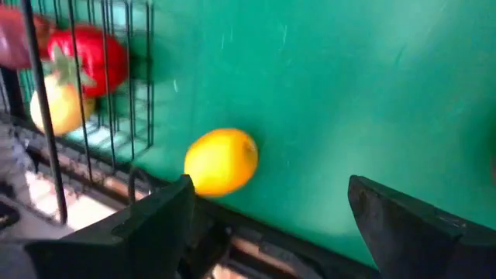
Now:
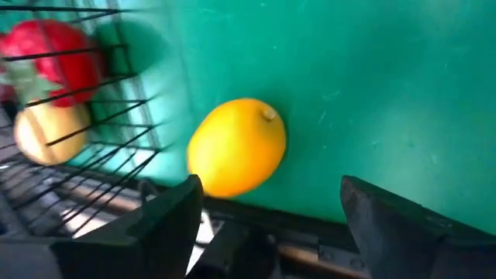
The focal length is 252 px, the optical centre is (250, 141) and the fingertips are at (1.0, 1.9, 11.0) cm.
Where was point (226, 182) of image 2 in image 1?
[210, 187]
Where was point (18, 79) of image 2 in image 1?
[59, 67]
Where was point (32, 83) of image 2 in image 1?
[69, 72]
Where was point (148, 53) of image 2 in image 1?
[165, 70]
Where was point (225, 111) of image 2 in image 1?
[221, 137]
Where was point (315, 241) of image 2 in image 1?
[259, 236]
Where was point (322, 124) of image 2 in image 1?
[282, 158]
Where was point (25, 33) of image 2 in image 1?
[80, 36]
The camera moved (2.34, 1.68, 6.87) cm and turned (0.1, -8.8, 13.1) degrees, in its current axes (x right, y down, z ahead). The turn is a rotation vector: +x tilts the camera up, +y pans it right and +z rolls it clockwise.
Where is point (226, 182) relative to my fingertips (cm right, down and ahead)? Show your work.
Same point in image 1: (210, 187)
Lens distortion: small
Without the rotation = (210, 187) rotated by (-0.1, 8.8, -13.1) degrees = (260, 190)
Parallax in x = 260 - 226 = 34 px
Pixels from centre = 260 - 250 = 10 px
Depth = (focal length * move right - pixels from centre * move ahead) / parallax = (252 * 2.34 - 10 * 6.87) / 34 = (589.68 - 68.7) / 34 = 520.98 / 34 = 15.3 cm
Right of the camera = (x - centre x) * depth / focal length = (226 - 250) * 15.3 / 252 = -1.5 cm
Down from the camera = (y - centre y) * depth / focal length = (182 - 141) * 15.3 / 252 = 2.5 cm
From the fingertips = (right, down, depth) - fingertips = (-1.5, 2.5, 15.3) - (1.0, 1.9, 11.0) = (-2.5, 0.6, 4.3) cm
Is that point where the fingertips would close? no
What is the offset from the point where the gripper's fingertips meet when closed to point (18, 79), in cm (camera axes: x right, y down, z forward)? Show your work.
Same point in image 1: (59, 67)
Lens distortion: small
Without the rotation = (59, 67) rotated by (-0.1, 8.8, -13.1) degrees = (104, 111)
Parallax in x = 104 - 18 = 86 px
Pixels from centre = 104 - 250 = -146 px
Depth = (focal length * move right - pixels from centre * move ahead) / parallax = (252 * 2.34 - (-146) * 6.87) / 86 = (589.68 - (-1003.02)) / 86 = 1592.7 / 86 = 18.5 cm
Right of the camera ~ -17.3 cm
Down from the camera ~ -4.7 cm
From the fingertips = (right, down, depth) - fingertips = (-17.3, -4.7, 18.5) - (1.0, 1.9, 11.0) = (-18.3, -6.6, 7.5) cm
Is that point where the fingertips would close? no
